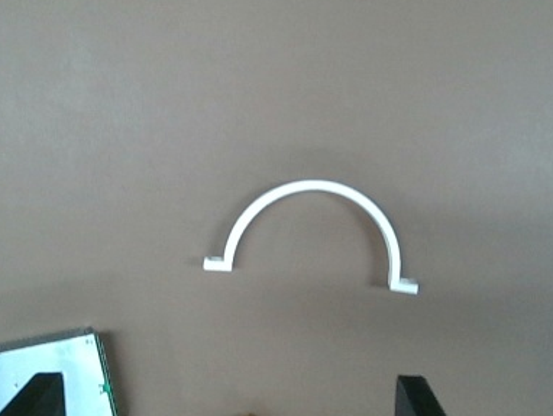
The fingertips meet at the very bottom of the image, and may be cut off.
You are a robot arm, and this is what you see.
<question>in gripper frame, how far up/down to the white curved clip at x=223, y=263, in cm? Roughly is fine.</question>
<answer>Down 3 centimetres</answer>
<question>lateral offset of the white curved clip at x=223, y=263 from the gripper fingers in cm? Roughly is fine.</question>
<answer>Left 3 centimetres</answer>
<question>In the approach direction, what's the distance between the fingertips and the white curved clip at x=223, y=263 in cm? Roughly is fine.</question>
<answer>Approx. 34 centimetres</answer>
